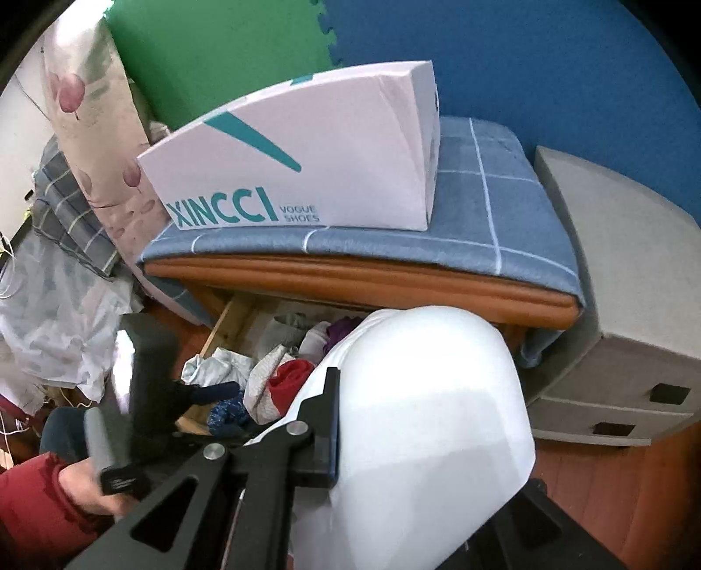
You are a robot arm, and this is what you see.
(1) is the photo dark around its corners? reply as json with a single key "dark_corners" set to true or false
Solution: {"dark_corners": true}
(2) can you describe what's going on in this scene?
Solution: a black gripper is in front of a wooden piece of furniture with an open drawer full of folded or rolled fabric items, and something white and smooth fills the space near the gripper. a white shoe box sits on the blue checked cloth on top, with a grey drawer unit to the right and blue and green panels behind. someone's hand in a red sleeve shows at the lower left.
(3) Assess if the spot at pixel (313, 101) is at a larger distance from the camera than the spot at pixel (503, 387). Write 1 for yes and 0 for no.
Solution: 1
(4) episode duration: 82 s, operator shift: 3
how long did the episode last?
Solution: the episode lasted 82 seconds.
(5) how far the point seen at (420, 420) from the spot at pixel (304, 90)
Solution: around 19.2 cm
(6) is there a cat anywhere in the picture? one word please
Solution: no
